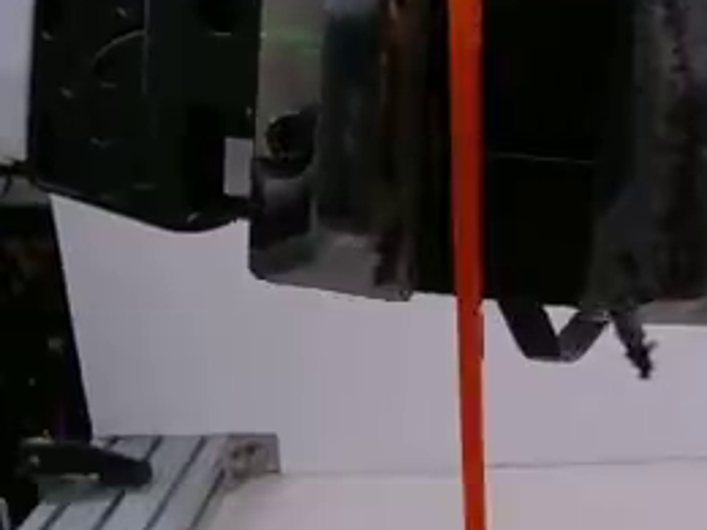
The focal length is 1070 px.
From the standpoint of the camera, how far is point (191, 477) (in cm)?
85.4

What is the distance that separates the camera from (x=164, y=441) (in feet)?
2.982

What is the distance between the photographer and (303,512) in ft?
2.800

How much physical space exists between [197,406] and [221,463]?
5.6 centimetres

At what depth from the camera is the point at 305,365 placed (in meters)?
0.880

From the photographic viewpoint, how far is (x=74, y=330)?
902 millimetres

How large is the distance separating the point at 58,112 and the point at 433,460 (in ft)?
2.253

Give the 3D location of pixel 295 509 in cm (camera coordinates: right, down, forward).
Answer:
(-4.4, 19.2, 85.5)

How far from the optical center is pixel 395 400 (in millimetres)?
878

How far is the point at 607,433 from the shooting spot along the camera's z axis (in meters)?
0.858

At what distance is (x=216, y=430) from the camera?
91.2 centimetres

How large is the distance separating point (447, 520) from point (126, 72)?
63.9 cm

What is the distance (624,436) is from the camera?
2.811 ft

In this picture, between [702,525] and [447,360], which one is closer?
[702,525]

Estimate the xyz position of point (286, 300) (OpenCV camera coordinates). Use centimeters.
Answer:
(-5.1, 2.8, 86.5)

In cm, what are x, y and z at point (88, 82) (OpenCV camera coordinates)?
(-5.7, -4.0, 23.9)

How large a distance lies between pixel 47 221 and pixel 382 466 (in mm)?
1083

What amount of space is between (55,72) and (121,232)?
25.06 inches

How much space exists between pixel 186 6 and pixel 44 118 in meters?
0.100
